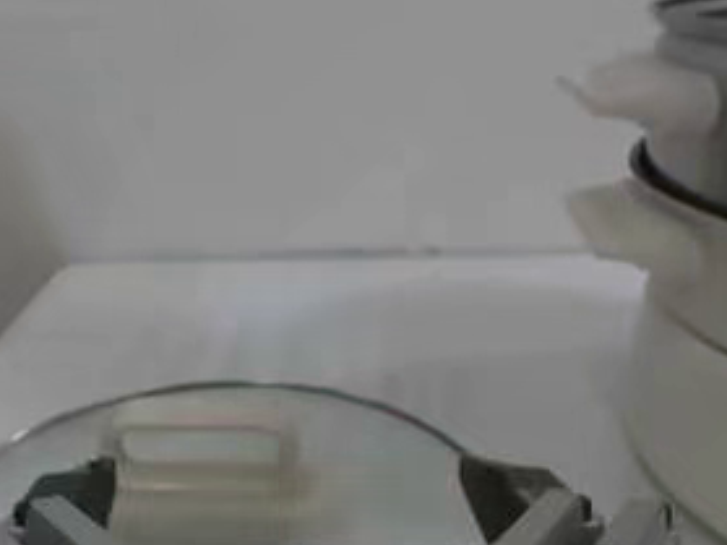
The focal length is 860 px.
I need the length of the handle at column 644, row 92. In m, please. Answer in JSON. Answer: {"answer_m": 0.056}
